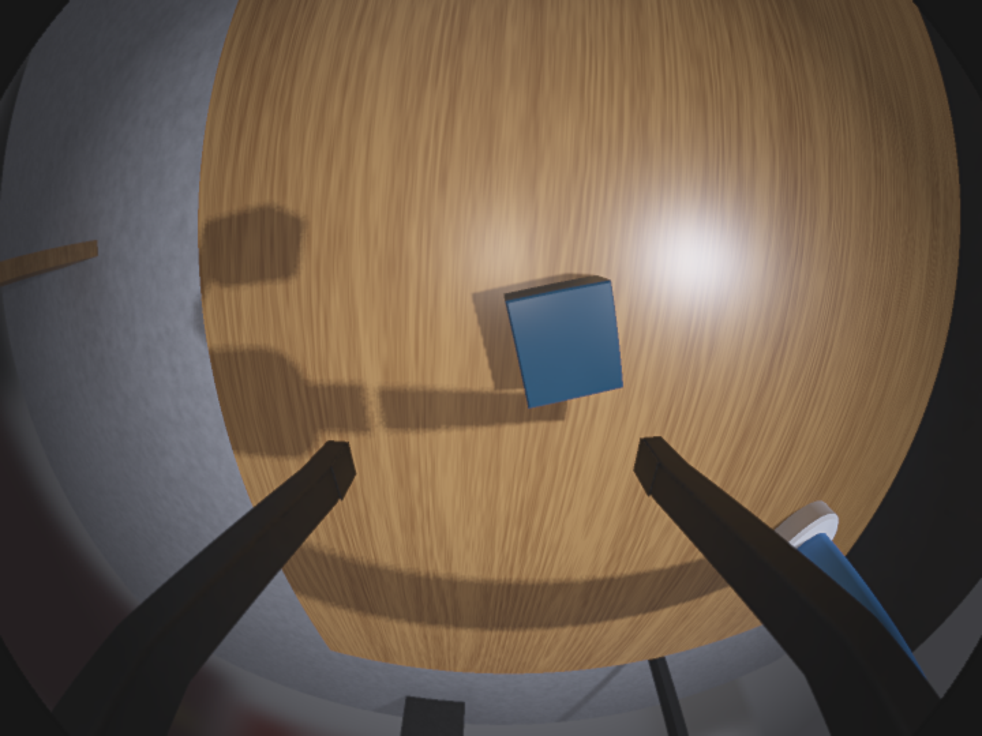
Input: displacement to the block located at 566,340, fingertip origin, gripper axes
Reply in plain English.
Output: The arm brings its fingertips to the block located at 566,340 by translating the gripper 2.3 centimetres to the right, 3.3 centimetres up and 1.9 centimetres forward.
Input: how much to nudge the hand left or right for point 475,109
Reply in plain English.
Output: Measured sideways from the fingers, the position of point 475,109 is 0.7 centimetres to the left.
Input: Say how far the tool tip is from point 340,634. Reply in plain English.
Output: Point 340,634 lies roughly 27.4 centimetres from the fingertips.
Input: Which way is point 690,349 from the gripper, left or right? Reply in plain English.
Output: In the photo, point 690,349 is found to the right of the gripper.
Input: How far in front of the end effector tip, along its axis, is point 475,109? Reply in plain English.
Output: The gripper's remaining advance to be level with point 475,109 is 3.6 centimetres.
